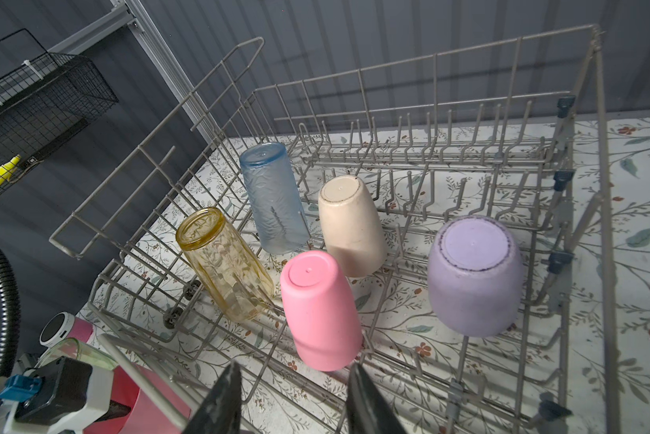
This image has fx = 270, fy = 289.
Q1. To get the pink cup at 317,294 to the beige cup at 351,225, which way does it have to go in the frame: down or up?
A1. Up

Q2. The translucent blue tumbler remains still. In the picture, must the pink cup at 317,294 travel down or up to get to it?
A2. Up

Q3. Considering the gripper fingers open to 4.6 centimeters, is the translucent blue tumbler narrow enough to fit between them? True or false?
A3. False

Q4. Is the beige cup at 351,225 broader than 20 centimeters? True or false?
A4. False

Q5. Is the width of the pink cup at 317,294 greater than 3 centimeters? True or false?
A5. True

